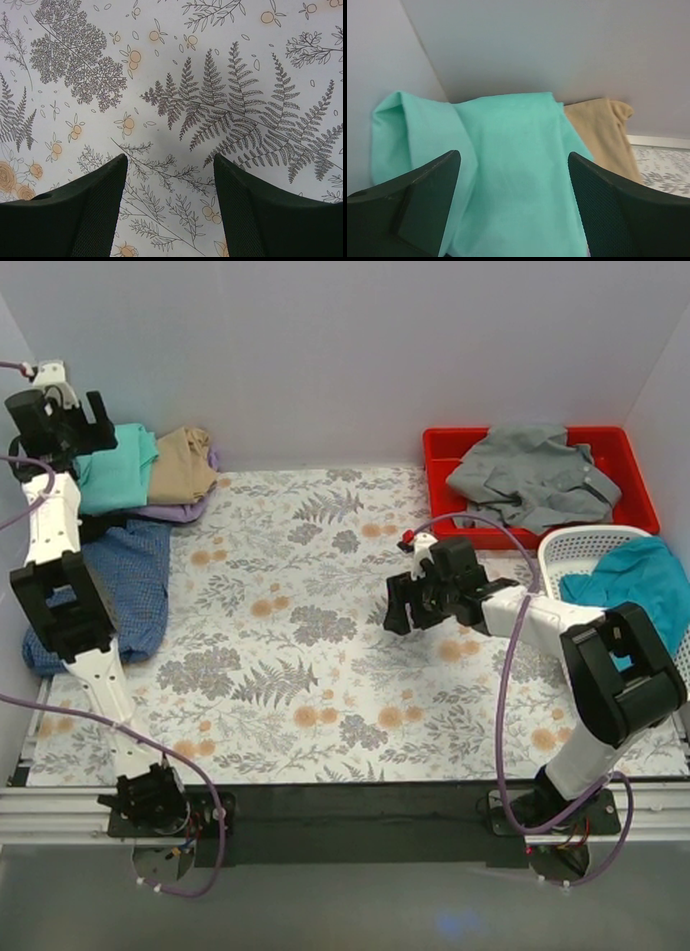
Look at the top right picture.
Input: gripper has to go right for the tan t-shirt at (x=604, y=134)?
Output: Yes
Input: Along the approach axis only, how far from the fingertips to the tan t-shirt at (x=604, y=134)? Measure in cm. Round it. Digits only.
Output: 10
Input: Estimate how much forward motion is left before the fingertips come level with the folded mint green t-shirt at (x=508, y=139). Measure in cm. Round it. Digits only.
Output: 6
